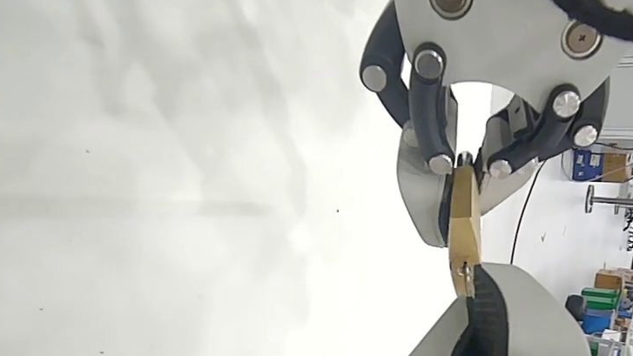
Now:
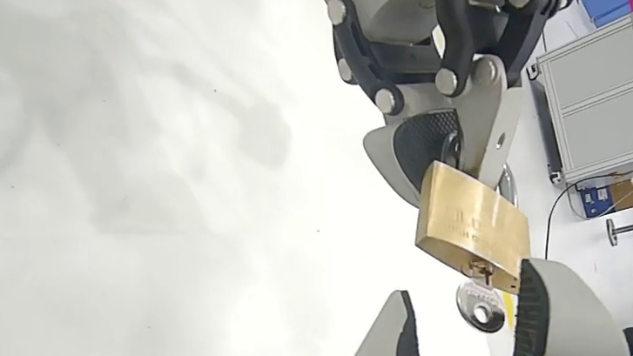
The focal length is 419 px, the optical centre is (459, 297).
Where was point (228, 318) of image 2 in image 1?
[208, 328]
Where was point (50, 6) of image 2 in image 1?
out of view
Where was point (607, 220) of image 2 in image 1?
[589, 186]
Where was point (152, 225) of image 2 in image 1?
[121, 197]
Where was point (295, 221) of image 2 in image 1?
[311, 197]
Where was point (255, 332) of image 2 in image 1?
[238, 345]
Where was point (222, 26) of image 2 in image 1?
out of view
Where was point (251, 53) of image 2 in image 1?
out of view
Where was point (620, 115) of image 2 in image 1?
out of view
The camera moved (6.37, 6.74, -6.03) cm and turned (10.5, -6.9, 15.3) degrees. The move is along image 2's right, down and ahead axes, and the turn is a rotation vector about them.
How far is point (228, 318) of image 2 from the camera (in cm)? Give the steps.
Same point in image 1: (208, 328)
Lens distortion: too large to triangulate
Depth by eye ≈ 26.4 cm
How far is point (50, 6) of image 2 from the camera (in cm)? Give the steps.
Same point in image 1: out of view, so can't triangulate
Depth by eye ≈ 20.2 cm
